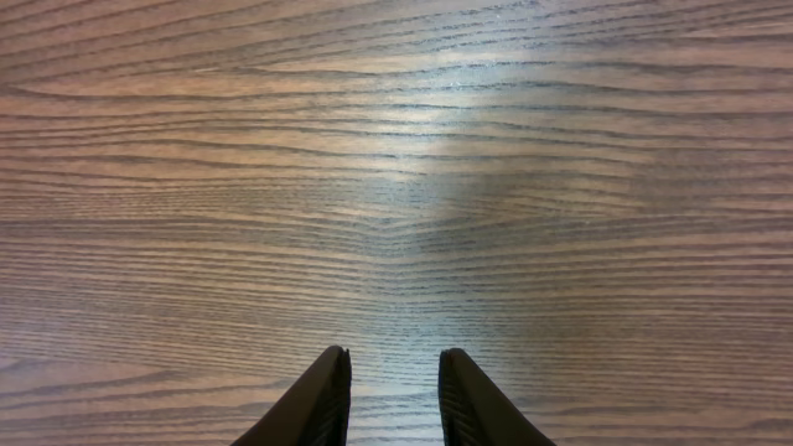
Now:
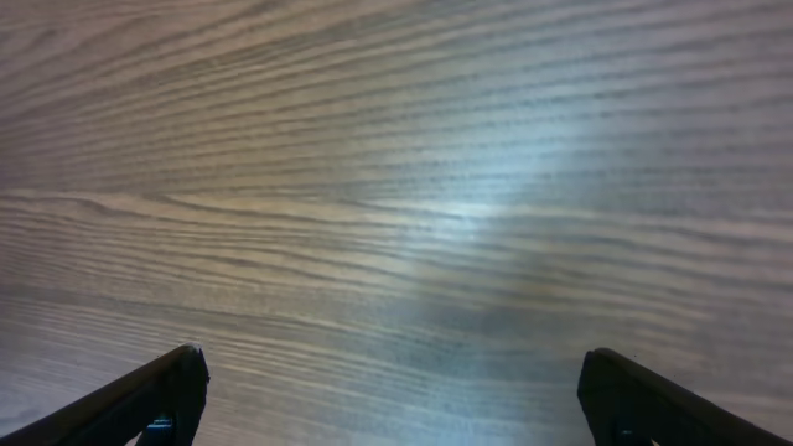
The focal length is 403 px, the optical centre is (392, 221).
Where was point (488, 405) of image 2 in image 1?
[422, 282]
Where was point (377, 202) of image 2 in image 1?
[277, 67]
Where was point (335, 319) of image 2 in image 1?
[248, 210]
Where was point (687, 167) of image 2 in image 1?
out of view
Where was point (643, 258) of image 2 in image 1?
[579, 101]
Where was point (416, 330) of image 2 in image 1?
[339, 211]
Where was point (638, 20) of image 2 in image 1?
out of view
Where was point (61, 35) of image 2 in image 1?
out of view
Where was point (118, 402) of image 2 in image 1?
on the gripper
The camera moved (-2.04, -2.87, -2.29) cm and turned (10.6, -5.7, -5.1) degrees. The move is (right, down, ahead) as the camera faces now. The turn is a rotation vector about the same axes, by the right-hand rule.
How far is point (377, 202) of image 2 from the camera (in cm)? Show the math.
Same point in image 1: (277, 67)
Lens distortion: small
Corrected for the turn = (277, 67) rotated by (-10.6, 5.7, 5.1) degrees = (334, 143)
Parallax in y = 143 - 202 = -59 px
Pixels from centre = 143 - 221 = -78 px
Depth = (focal length * move down - pixels from centre * move ahead) / parallax = (403 * (-2.87) - (-78) * (-2.29)) / (-59) = (-1156.61 - 178.62) / (-59) = -1335.23 / (-59) = 22.6 cm
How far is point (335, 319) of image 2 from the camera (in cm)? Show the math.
Same point in image 1: (248, 210)
Lens distortion: small
Corrected for the turn = (248, 210) rotated by (-10.6, 5.7, 5.1) degrees = (289, 273)
Parallax in x = 289 - 335 = -46 px
Pixels from centre = 289 - 392 = -103 px
Depth = (focal length * move right - pixels from centre * move ahead) / parallax = (403 * (-2.04) - (-103) * (-2.29)) / (-46) = (-822.12 - 235.87) / (-46) = -1057.99 / (-46) = 23.0 cm
